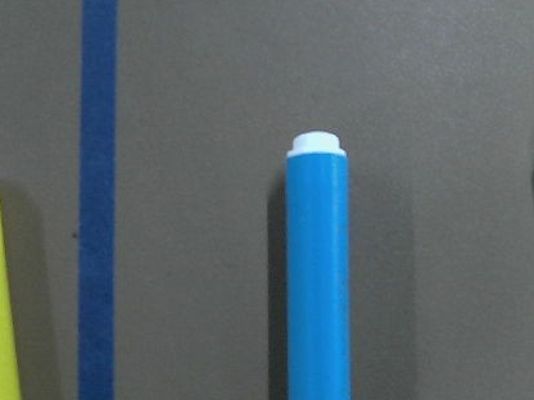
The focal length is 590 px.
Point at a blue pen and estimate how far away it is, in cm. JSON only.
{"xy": [317, 162], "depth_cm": 14.4}
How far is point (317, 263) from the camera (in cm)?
14.3
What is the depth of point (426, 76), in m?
0.17
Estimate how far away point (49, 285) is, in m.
0.16
